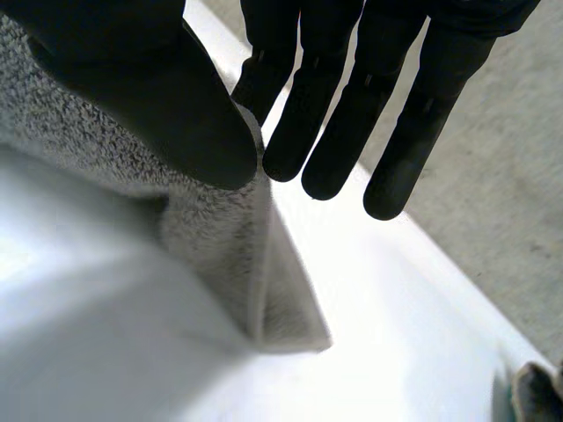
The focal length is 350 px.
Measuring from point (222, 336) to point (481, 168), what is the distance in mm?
522

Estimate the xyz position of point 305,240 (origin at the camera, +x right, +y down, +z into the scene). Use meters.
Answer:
(0.024, 0.029, 0.313)

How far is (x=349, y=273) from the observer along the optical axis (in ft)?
1.06

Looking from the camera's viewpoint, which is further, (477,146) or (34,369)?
(477,146)

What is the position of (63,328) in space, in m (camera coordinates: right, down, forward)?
(-0.089, 0.050, 0.143)

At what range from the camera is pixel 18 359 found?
0.13 metres

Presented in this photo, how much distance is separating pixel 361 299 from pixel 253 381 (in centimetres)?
14.9

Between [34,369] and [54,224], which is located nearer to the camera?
[34,369]

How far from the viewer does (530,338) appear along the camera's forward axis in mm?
550

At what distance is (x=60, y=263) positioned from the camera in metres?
0.16

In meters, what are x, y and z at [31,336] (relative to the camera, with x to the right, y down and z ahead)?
(-0.096, 0.050, 0.134)

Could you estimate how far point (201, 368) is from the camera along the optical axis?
0.17 m

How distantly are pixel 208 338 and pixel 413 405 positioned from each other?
169 mm

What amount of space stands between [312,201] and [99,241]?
24.0 centimetres

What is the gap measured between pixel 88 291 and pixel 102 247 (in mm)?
27

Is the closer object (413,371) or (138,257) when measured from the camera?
(138,257)

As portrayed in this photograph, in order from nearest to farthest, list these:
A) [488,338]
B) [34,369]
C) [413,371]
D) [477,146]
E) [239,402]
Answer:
[34,369]
[239,402]
[413,371]
[488,338]
[477,146]

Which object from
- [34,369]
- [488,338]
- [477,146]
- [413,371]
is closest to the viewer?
[34,369]

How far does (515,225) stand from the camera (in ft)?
1.76

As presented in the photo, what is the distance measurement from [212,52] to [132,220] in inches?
16.15

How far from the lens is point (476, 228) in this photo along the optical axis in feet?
1.85

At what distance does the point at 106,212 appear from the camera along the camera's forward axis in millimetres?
197

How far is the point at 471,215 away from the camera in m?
0.57
